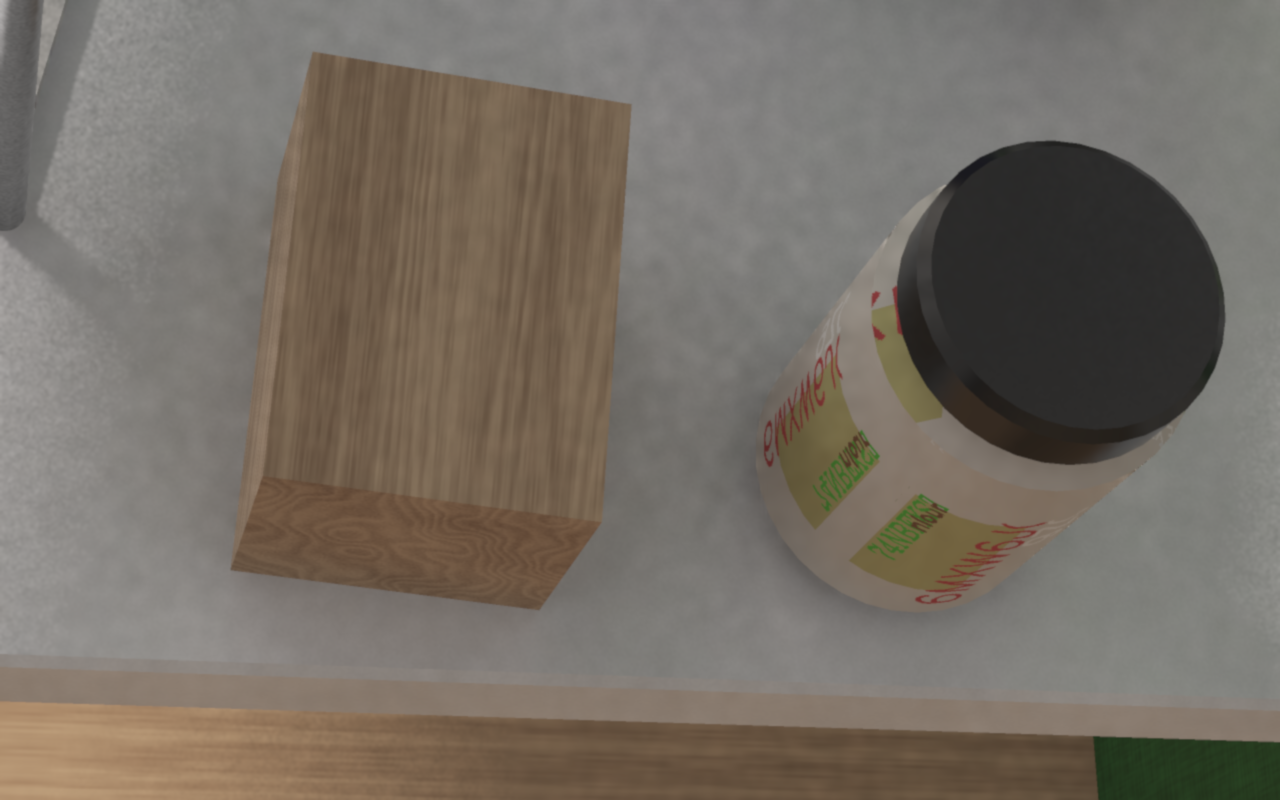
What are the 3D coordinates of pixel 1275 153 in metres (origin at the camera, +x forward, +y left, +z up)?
(0.643, -0.142, 0.055)

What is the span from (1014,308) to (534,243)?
9.2cm

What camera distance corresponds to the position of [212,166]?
0.583 metres

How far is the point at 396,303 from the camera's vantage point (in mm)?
520

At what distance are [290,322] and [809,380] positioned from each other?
0.332 ft

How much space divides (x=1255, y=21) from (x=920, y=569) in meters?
0.179

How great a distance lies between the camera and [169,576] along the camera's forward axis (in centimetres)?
55.1

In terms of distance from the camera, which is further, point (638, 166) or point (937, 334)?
point (638, 166)

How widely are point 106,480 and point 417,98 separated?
3.81 inches

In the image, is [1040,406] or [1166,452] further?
[1166,452]

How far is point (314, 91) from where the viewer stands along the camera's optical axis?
0.530 meters

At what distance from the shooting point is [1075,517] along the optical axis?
53.5 centimetres

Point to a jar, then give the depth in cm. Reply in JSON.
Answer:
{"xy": [990, 375], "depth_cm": 49.0}

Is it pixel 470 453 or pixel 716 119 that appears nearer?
pixel 470 453

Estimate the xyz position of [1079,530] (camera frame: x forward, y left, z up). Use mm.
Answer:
(599, -92, -27)

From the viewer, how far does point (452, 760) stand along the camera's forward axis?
1.476 m

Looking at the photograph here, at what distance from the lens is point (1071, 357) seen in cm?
49.4

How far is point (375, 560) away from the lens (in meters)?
0.543
